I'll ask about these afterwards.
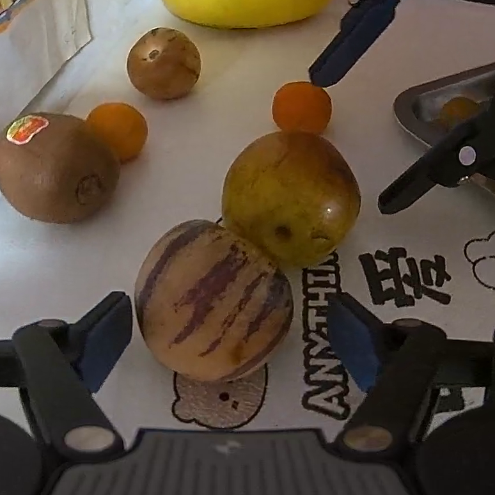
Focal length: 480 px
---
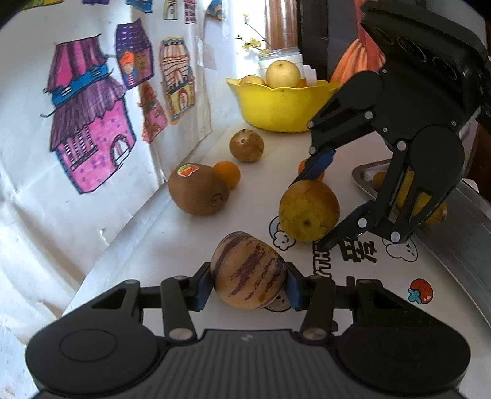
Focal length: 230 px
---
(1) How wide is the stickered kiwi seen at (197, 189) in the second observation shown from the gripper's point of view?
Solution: Somewhere near 2.2 in.
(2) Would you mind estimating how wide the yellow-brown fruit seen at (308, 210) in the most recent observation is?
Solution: Looks like 2.0 in.
